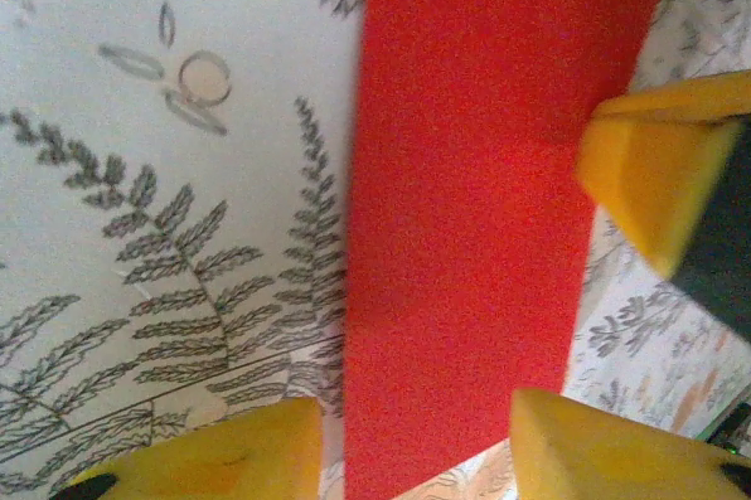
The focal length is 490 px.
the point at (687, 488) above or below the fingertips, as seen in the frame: below
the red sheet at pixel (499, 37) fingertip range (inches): 3
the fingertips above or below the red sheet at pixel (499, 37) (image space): below
